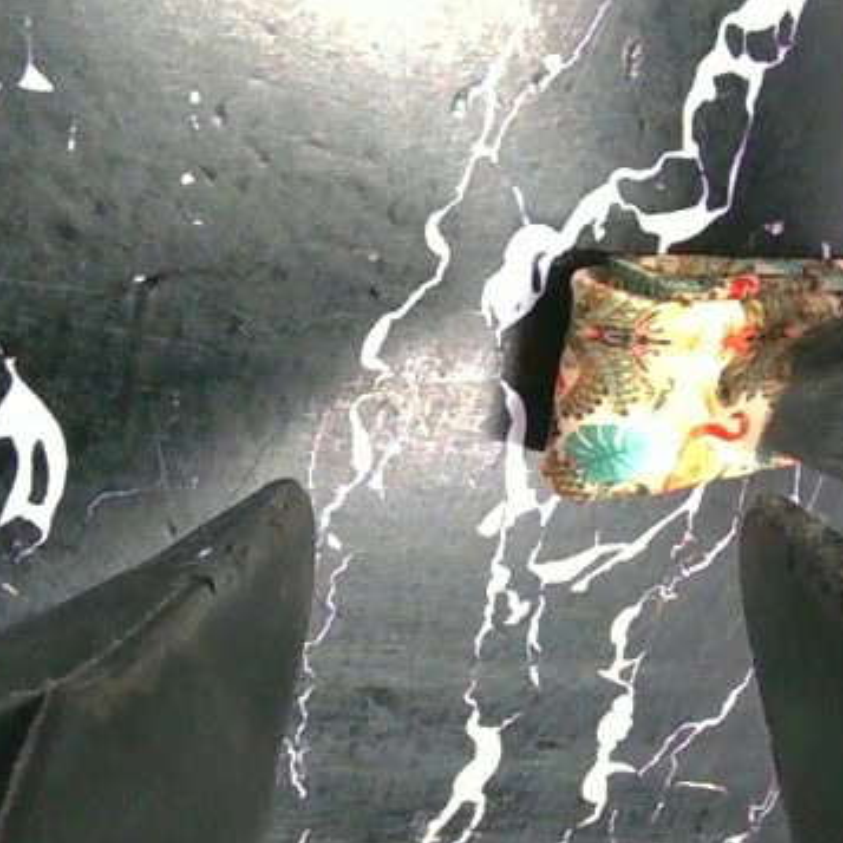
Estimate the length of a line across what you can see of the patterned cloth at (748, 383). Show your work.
Actual span ≈ 4.0 cm
Edges: (748, 260), (748, 473)
Span in pixels = 473 - 260 = 213 px
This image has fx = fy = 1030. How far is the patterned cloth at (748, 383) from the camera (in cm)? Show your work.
Depth = focal length * actual span / span in pixels = 1030 * 4.0 / 213 = 19.3 cm
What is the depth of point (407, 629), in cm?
20.4
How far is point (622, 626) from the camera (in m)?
0.227
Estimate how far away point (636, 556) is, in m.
0.223
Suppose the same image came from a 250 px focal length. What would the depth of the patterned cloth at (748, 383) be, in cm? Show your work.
Depth = focal length * actual span / span in pixels = 250 * 4.0 / 213 = 4.7 cm
